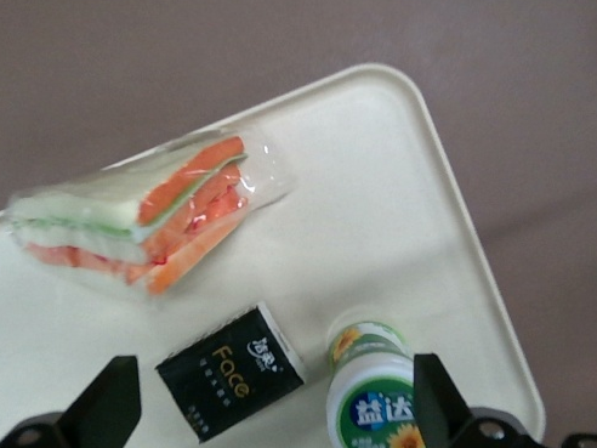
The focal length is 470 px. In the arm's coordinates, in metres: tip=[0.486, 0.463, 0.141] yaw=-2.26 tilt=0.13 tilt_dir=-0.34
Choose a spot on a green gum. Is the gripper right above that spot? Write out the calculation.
Green gum: pixel (375, 406)
Spot straight below the gripper: (306, 281)
Error right in the image ≈ 0.036 m
Error up in the image ≈ -0.043 m
Image right, in the arm's axes = (cos(yaw), sin(yaw)) = (cos(-2.26), sin(-2.26)) = (-0.636, -0.772)
Image up, in the arm's axes = (-sin(yaw), cos(yaw)) = (0.772, -0.636)
Move = error right × image right + error up × image up = 0.036 × (-0.636, -0.772) + (-0.043) × (0.772, -0.636) = (-0.056, 0.000) m
New position = tip + move = (0.486, 0.463) + (-0.056, 0.000) = (0.430, 0.463) m
Length of the move = √((-0.056)² + 0.000²) = 0.056 m
Lined up (within 0.02 m)? 0.056 ≥ 0.02, so no
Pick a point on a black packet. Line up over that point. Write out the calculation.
Black packet: pixel (231, 372)
Spot straight below the gripper: (306, 281)
Error right in the image ≈ -0.044 m
Error up in the image ≈ -0.048 m
Image right, in the arm's axes = (cos(yaw), sin(yaw)) = (cos(-2.26), sin(-2.26)) = (-0.636, -0.772)
Image up, in the arm's axes = (-sin(yaw), cos(yaw)) = (0.772, -0.636)
Move = error right × image right + error up × image up = -0.044 × (-0.636, -0.772) + (-0.048) × (0.772, -0.636) = (-0.009, 0.064) m
New position = tip + move = (0.486, 0.463) + (-0.009, 0.064) = (0.477, 0.527) m
Length of the move = √((-0.009)² + 0.064²) = 0.065 m
Lined up to begin with (within 0.02 m)? 0.065 ≥ 0.02, so no
